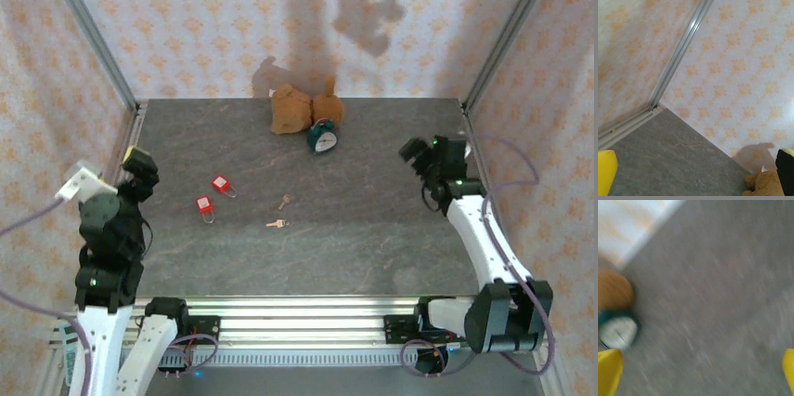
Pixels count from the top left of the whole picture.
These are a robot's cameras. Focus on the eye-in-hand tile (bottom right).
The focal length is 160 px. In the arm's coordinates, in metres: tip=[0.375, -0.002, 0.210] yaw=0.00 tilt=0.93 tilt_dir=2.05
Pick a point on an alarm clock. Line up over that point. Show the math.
Alarm clock: pixel (616, 332)
Spot straight below the gripper: (766, 353)
Gap right in the image: about -0.299 m
Gap up in the image: about 0.043 m
Image right, in the arm's axes = (cos(yaw), sin(yaw)) = (cos(0.00), sin(0.00)) = (1.000, 0.000)
Image up, in the arm's axes = (-sin(yaw), cos(yaw)) = (0.000, 1.000)
Move = gap right * image right + gap up * image up = -0.299 * (1.000, 0.000) + 0.043 * (0.000, 1.000) = (-0.299, 0.043) m
New position = tip + move = (0.375, -0.002) + (-0.299, 0.043) = (0.076, 0.041) m
Length of the move = sqrt((-0.299)^2 + 0.043^2) = 0.302 m
Lined up before moving (within 0.02 m)? 0.302 >= 0.02, so no
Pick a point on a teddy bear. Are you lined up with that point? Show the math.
Teddy bear: pixel (604, 292)
Spot straight below the gripper: (766, 353)
Gap right in the image: about -0.307 m
Gap up in the image: about 0.130 m
Image right, in the arm's axes = (cos(yaw), sin(yaw)) = (cos(0.00), sin(0.00)) = (1.000, 0.000)
Image up, in the arm's axes = (-sin(yaw), cos(yaw)) = (0.000, 1.000)
Move = gap right * image right + gap up * image up = -0.307 * (1.000, 0.000) + 0.130 * (0.000, 1.000) = (-0.307, 0.130) m
New position = tip + move = (0.375, -0.002) + (-0.307, 0.130) = (0.068, 0.128) m
Length of the move = sqrt((-0.307)^2 + 0.130^2) = 0.333 m
Lined up (within 0.02 m)? 0.333 >= 0.02, so no
